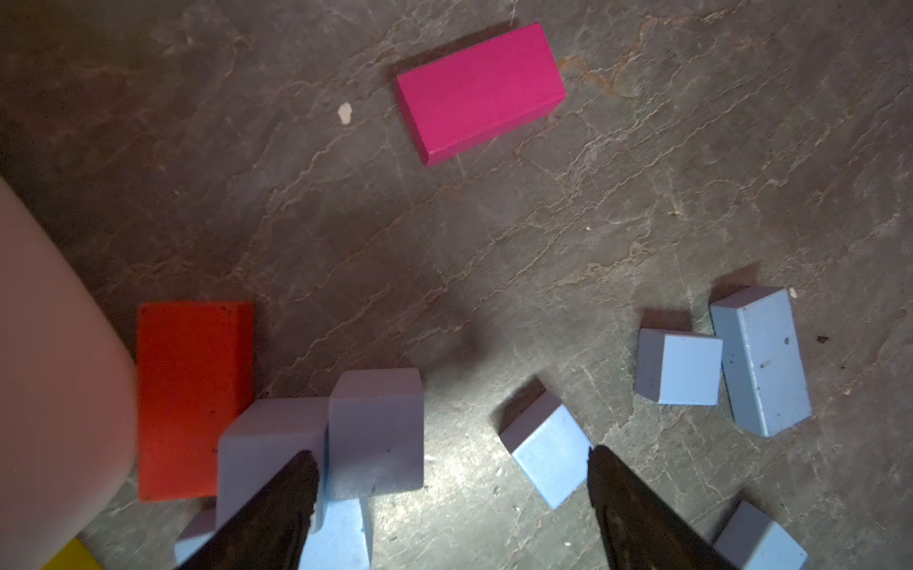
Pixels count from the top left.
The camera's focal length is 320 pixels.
Query: If this photo were rotated 90 degrees counterclockwise, would the red block near (x=195, y=339) be below or above the blue block near (x=752, y=317)?
(A) above
(B) below
Result: B
Query: Tap the wooden block near (x=680, y=357) on its side nearest the red block near (x=195, y=339). Does it scoot right or left as the camera sees it?
(A) left
(B) right
Result: B
Query: To bring the wooden block near (x=680, y=357) and the gripper together by moving only the wooden block near (x=680, y=357), which way should it go in the camera view: right or left?
(A) right
(B) left
Result: B
